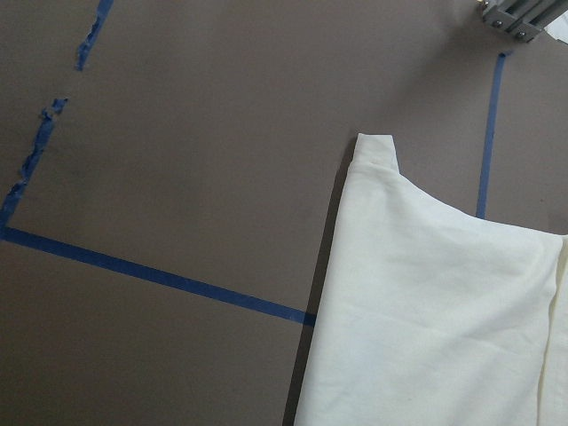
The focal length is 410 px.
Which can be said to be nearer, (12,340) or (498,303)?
(12,340)

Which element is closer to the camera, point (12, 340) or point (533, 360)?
point (12, 340)

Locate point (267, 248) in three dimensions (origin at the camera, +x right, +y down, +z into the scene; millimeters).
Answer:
(-14, 28, 349)

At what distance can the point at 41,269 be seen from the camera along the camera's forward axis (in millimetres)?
301

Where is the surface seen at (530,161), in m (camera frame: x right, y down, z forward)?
(0.266, -0.058, 0.446)

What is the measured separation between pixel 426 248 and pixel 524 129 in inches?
7.57

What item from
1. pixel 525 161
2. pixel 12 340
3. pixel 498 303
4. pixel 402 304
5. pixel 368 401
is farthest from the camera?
pixel 525 161

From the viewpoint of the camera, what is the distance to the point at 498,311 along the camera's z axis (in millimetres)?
393

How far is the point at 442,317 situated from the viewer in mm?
375

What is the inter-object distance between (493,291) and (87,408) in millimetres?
362

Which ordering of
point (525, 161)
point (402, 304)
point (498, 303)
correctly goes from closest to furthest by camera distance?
point (402, 304) → point (498, 303) → point (525, 161)

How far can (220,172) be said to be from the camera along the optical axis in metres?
0.353

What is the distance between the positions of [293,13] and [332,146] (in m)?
0.142

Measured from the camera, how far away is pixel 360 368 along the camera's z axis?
342 millimetres

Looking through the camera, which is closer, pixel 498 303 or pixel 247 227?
pixel 247 227

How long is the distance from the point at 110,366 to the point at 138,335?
0.092 feet

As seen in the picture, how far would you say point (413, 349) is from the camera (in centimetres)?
36.0

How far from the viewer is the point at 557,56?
0.494m

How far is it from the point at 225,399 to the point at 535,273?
0.325 metres

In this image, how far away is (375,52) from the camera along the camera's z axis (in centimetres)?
42.4

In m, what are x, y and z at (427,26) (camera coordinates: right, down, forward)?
(0.156, -0.207, 0.450)

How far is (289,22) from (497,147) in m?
0.253

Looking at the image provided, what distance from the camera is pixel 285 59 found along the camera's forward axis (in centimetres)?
39.5
